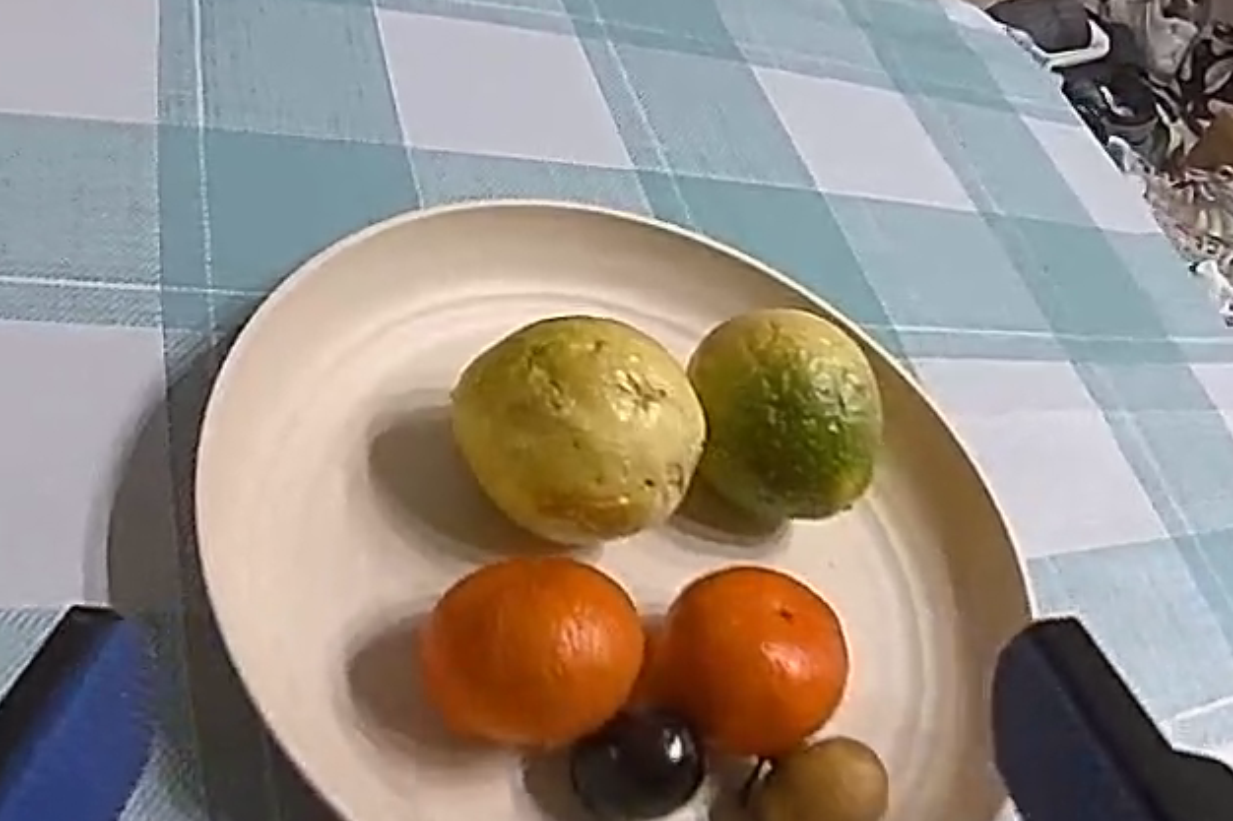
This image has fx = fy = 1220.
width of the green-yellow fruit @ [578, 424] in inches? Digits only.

2.2

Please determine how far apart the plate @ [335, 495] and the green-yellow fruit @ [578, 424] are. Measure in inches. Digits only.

2.6

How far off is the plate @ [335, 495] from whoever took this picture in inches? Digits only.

11.8

